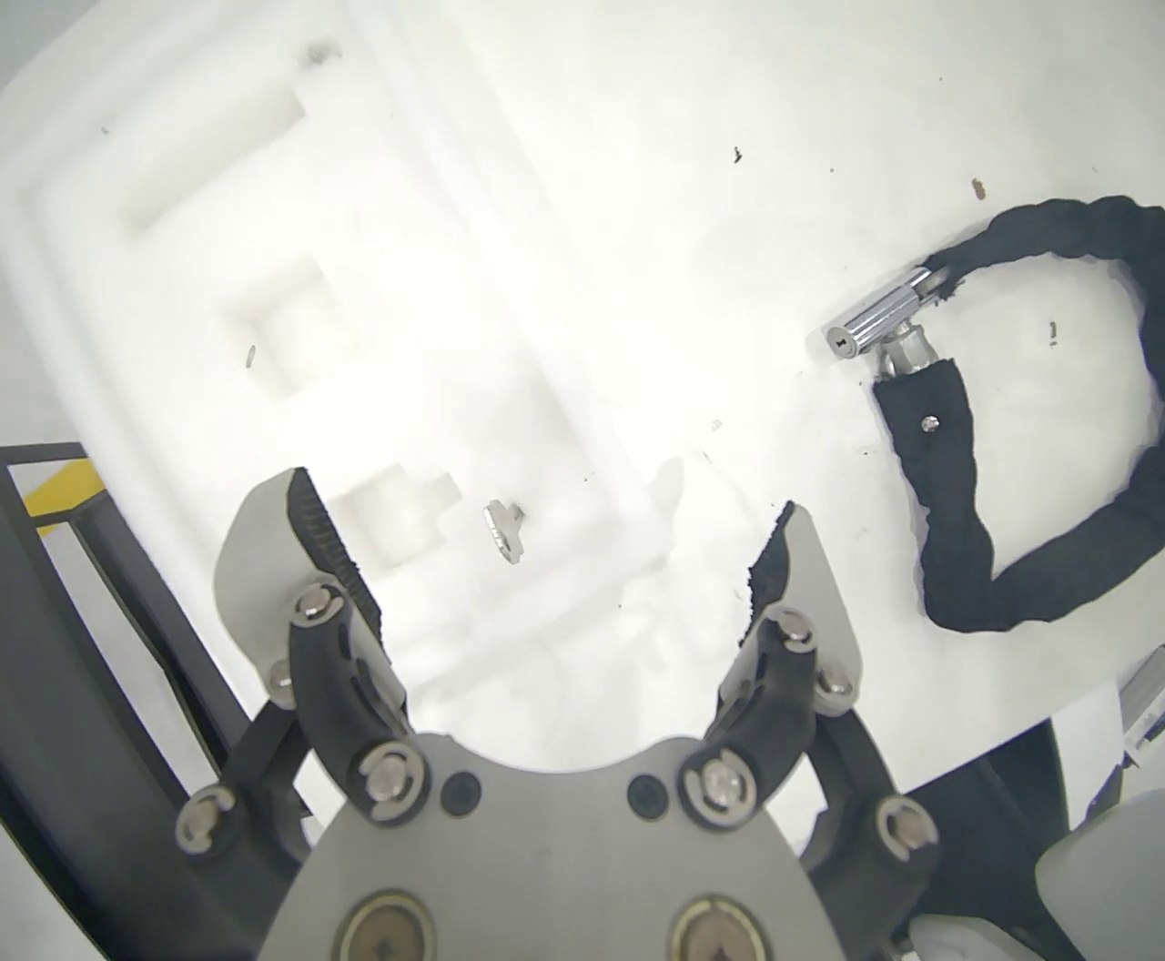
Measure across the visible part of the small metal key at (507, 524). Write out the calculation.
Actual size: about 2.5 cm
Edge pixels: (498, 500), (520, 557)
Size in pixels = sqrt((520 - 498)^2 + (557 - 500)^2) = 61 px
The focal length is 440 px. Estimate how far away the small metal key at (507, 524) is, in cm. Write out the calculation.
Depth = focal length * actual size / size in pixels = 440 * 2.5 / 61 = 18.0 cm
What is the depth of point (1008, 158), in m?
0.188
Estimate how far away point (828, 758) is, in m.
0.078
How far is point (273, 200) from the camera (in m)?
0.164
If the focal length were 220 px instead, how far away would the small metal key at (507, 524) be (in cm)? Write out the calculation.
Depth = focal length * actual size / size in pixels = 220 * 2.5 / 61 = 9.0 cm
